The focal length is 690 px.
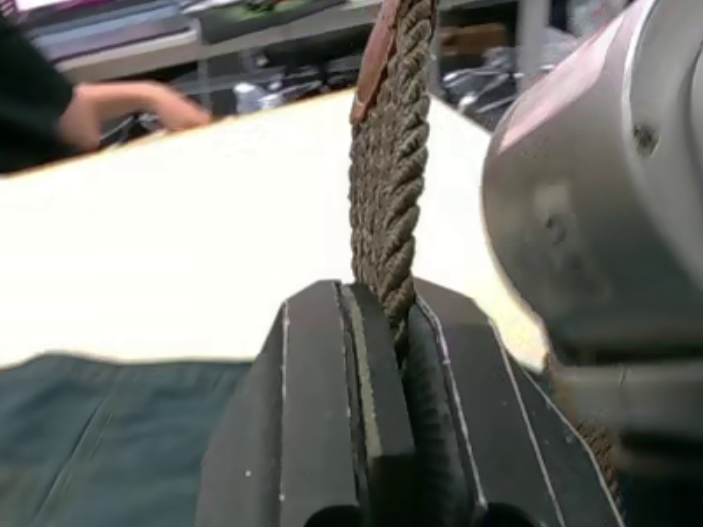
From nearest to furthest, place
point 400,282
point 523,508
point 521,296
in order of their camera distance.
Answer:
point 523,508 → point 400,282 → point 521,296

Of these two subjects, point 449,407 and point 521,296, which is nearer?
point 449,407

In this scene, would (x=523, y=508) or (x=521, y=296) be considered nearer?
(x=523, y=508)

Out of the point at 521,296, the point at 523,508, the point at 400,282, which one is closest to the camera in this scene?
the point at 523,508

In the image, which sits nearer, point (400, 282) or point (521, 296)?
point (400, 282)

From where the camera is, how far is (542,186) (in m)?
0.153

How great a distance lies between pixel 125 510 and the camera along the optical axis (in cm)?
26.2

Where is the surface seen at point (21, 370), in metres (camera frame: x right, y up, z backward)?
(-0.171, -0.056, -0.351)

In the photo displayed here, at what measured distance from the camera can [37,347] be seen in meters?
0.371

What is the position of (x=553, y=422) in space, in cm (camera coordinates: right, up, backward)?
(1.9, -1.5, -6.7)

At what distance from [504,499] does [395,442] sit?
0.011 m

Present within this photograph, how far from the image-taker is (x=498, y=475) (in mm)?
60

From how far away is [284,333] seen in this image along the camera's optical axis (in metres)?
0.074

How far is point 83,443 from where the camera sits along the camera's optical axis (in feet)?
0.974

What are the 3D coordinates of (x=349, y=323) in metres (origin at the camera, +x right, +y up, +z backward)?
(0.000, -0.007, -0.078)

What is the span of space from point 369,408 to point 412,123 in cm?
3.8

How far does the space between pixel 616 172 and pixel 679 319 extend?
3.1 cm

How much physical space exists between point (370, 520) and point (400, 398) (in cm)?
1.2

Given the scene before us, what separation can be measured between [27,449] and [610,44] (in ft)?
0.911

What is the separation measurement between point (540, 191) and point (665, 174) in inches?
1.17

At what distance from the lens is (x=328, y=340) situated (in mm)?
73

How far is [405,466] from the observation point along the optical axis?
0.203 feet

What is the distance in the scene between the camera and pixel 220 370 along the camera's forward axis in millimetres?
331
